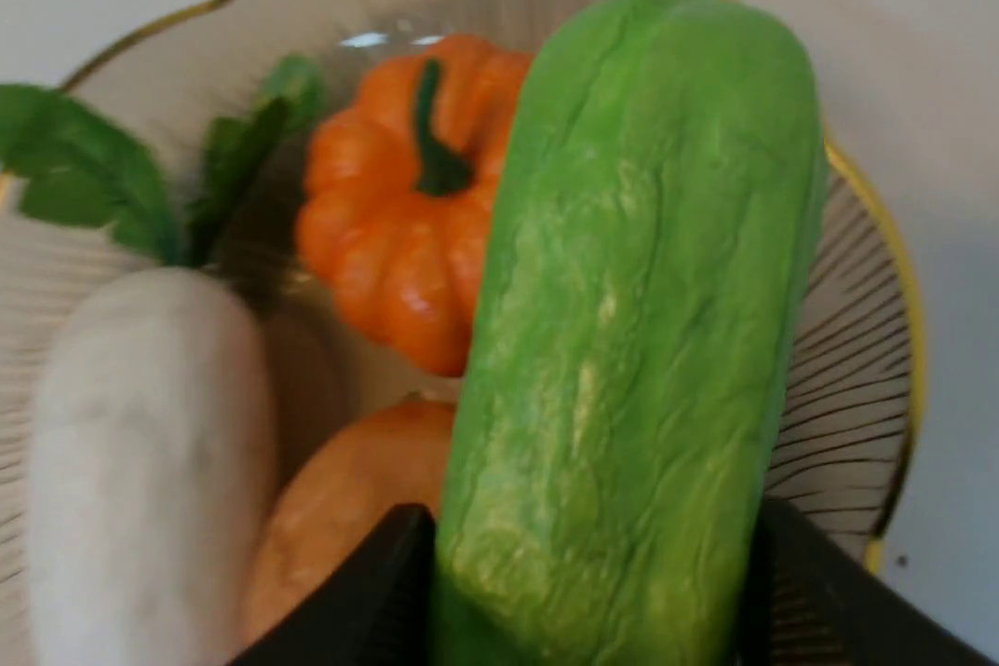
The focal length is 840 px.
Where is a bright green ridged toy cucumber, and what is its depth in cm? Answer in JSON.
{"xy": [634, 322], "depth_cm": 9.4}
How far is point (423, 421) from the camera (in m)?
0.185
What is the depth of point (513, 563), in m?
0.096
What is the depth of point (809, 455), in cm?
19.0
